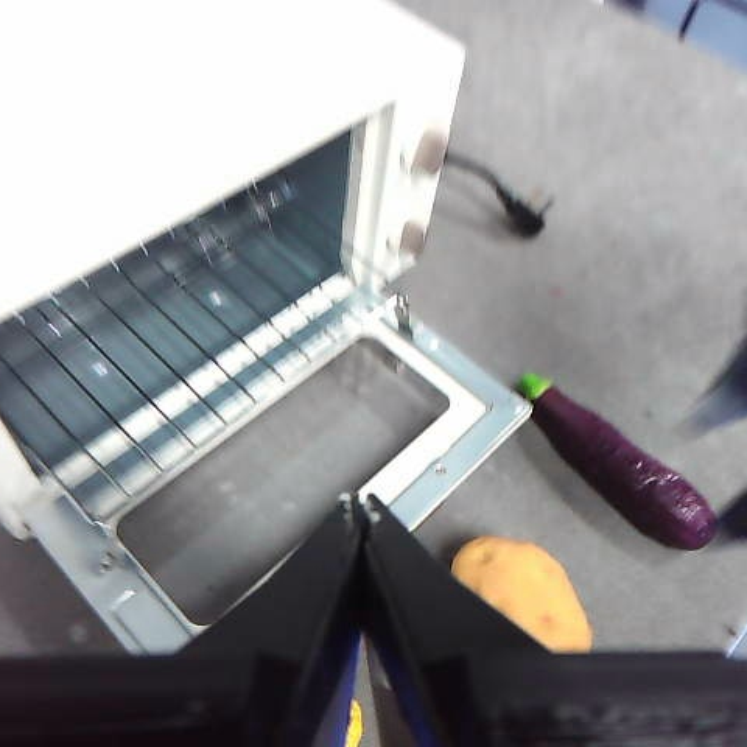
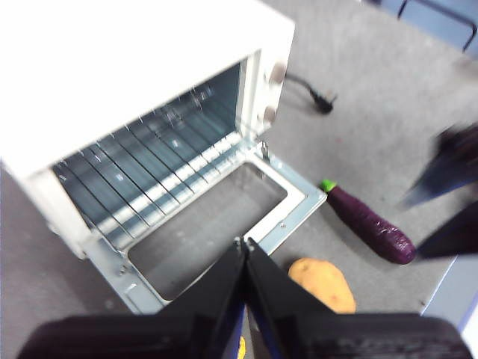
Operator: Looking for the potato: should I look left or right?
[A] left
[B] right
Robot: B
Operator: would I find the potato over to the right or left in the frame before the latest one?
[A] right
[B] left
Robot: A
